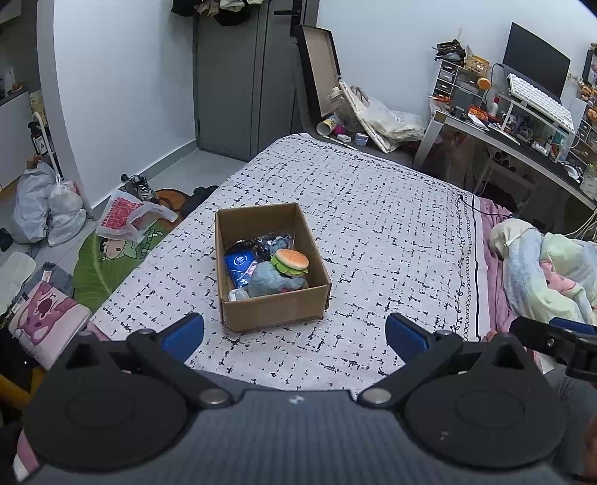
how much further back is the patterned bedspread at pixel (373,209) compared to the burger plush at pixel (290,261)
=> 260 mm
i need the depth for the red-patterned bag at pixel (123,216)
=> 1084 mm
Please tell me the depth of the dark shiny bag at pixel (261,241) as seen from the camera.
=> 506 mm
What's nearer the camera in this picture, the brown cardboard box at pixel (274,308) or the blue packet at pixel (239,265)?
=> the brown cardboard box
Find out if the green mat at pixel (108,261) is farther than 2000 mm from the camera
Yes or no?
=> no
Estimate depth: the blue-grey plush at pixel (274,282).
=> 388 mm
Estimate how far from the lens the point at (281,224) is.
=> 527 mm
